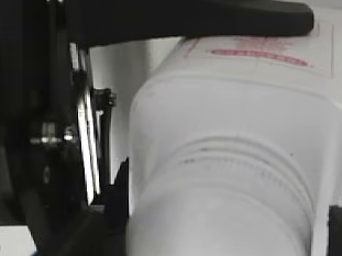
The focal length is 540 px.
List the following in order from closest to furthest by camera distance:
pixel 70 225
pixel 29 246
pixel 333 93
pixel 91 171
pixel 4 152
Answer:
pixel 70 225
pixel 333 93
pixel 4 152
pixel 91 171
pixel 29 246

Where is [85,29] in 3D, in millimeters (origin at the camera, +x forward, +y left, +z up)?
(164, 25, 29)

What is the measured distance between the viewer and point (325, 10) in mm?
202

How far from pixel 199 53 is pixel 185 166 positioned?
0.04 metres

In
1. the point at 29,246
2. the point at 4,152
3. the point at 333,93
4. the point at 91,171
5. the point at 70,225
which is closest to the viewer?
the point at 70,225

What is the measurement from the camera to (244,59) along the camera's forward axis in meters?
0.14

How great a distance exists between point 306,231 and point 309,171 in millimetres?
17

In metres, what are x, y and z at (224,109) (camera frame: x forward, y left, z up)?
(0.130, -0.013, 0.005)

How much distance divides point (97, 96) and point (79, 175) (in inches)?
1.39

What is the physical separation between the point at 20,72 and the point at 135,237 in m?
0.07

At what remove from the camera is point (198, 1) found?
0.528 ft

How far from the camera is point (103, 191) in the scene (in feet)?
0.69

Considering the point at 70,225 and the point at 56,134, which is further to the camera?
the point at 56,134

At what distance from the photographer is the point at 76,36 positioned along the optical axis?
0.17 m

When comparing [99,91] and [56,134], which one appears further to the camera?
[99,91]

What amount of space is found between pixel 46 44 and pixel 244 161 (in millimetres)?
86

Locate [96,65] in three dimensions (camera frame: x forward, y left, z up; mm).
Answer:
(246, 33, 28)

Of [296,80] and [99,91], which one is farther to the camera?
[99,91]

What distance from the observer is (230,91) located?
0.13 meters

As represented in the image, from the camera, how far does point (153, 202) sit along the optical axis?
11.8 centimetres

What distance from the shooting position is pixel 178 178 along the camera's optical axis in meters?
0.12

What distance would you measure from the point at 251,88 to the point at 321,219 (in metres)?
0.04

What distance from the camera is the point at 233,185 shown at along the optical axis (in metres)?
0.11
